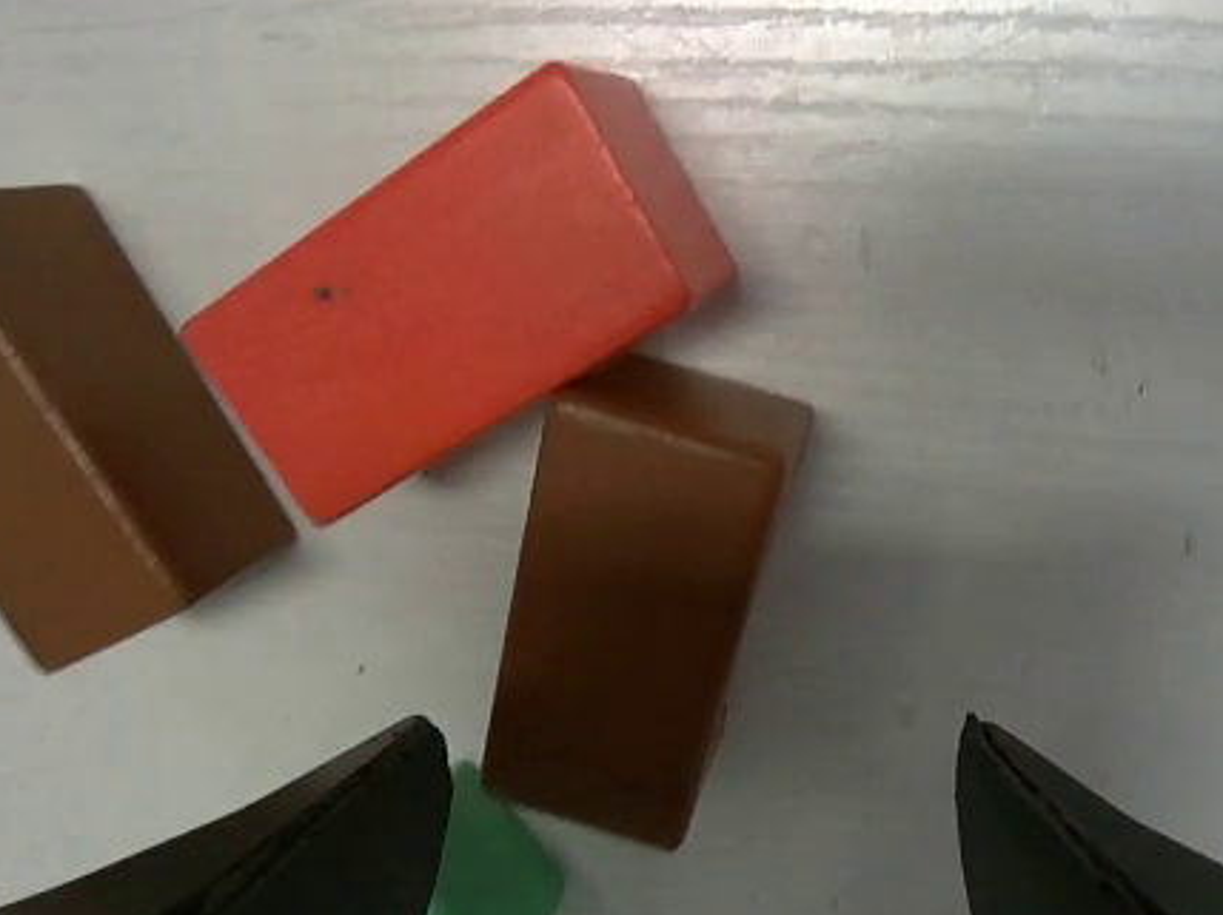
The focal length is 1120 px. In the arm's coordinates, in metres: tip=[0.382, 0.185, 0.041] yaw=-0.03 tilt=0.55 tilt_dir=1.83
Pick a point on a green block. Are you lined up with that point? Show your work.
Green block: at (497, 893)
Spot straight below the gripper: (700, 748)
Offset right in the picture ≈ -0.035 m
Offset up in the picture ≈ -0.034 m
Picture right, in the arm's axes = (cos(yaw), sin(yaw)) = (cos(-0.03), sin(-0.03)) = (1.000, -0.030)
Picture up, in the arm's axes = (-sin(yaw), cos(yaw)) = (0.030, 1.000)
Move = offset right · picture right + offset up · picture up = -0.035 · (1.000, -0.030) + (-0.034) · (0.030, 1.000) = (-0.036, -0.033) m
Target = tip + move = (0.382, 0.185) + (-0.036, -0.033) = (0.346, 0.152) m
Length of the move = √((-0.036)² + (-0.033)²) = 0.049 m
Lined up (within 0.02 m)? 0.049 ≥ 0.02, so no
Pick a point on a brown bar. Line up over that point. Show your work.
Brown bar: at (9, 357)
Spot straight below the gripper: (700, 748)
Offset right in the picture ≈ -0.087 m
Offset up in the picture ≈ 0.050 m
Picture right, in the arm's axes = (cos(yaw), sin(yaw)) = (cos(-0.03), sin(-0.03)) = (1.000, -0.030)
Picture up, in the arm's axes = (-sin(yaw), cos(yaw)) = (0.030, 1.000)
Move = offset right · picture right + offset up · picture up = -0.087 · (1.000, -0.030) + 0.050 · (0.030, 1.000) = (-0.085, 0.053) m
Target = tip + move = (0.382, 0.185) + (-0.085, 0.053) = (0.297, 0.238) m
Length of the move = √((-0.085)² + 0.053²) = 0.100 m
Lined up before the move (within 0.02 m)? 0.100 ≥ 0.02, so no
